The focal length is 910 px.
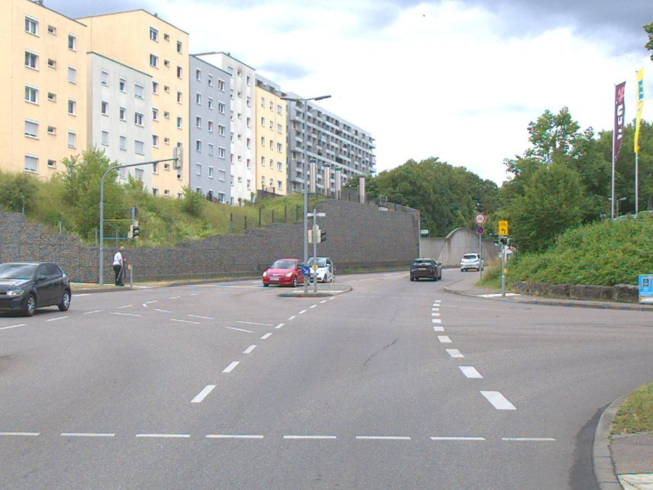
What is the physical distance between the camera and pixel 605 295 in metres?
38.5

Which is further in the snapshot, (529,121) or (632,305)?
(529,121)

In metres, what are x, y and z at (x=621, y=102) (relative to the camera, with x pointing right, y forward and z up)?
(15.50, 48.25, 7.12)

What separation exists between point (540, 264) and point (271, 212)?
3567 cm

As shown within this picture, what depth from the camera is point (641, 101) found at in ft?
148

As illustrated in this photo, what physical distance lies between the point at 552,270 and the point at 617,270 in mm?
4004

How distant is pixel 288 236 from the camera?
7104 cm

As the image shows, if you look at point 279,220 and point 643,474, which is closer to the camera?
point 643,474

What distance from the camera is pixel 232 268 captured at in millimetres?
61289

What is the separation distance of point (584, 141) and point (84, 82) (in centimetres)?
4451

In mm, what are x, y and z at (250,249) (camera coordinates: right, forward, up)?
(-5403, 64406, -278)

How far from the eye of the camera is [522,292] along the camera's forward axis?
42971 mm

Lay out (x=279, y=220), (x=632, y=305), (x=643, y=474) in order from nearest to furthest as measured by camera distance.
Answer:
(x=643, y=474) < (x=632, y=305) < (x=279, y=220)

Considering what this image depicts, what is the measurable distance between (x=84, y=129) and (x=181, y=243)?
1058 inches

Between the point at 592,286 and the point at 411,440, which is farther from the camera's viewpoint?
the point at 592,286

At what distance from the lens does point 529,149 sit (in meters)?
55.0

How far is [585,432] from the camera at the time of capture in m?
9.04

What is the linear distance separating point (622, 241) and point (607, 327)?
59.0 feet

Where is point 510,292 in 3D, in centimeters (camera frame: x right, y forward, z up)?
(877, 4323, -215)

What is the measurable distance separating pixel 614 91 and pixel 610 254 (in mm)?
13140

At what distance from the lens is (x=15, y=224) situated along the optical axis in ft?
150

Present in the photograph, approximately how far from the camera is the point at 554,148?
55697 millimetres

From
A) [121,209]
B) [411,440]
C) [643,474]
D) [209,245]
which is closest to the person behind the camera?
[643,474]
